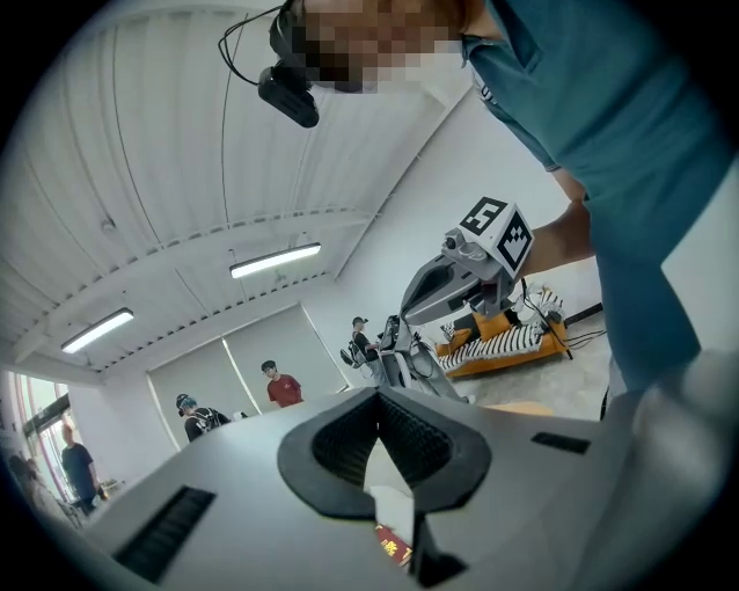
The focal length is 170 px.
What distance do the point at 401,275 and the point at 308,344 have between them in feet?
7.777

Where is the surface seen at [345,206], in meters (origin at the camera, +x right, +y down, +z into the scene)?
(-0.356, -1.327, 2.445)

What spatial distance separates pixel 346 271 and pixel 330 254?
562 mm

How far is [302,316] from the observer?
3.696 metres

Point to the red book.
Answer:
(390, 541)

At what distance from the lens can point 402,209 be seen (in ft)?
8.065

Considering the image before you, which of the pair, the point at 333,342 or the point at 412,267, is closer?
the point at 412,267

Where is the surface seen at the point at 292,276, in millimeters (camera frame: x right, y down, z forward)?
(-1541, -385, 3332)

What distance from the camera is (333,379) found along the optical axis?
11.279 ft

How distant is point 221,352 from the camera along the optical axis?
264.1 centimetres

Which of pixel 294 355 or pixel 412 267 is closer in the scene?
pixel 412 267

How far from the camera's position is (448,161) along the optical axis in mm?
1762

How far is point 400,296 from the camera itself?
3.057 metres

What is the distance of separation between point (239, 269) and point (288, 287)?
2.036 m

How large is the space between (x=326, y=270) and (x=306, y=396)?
279.4 cm

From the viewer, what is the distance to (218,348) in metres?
2.636

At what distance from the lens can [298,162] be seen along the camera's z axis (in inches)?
55.07

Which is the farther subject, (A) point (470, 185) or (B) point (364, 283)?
(B) point (364, 283)
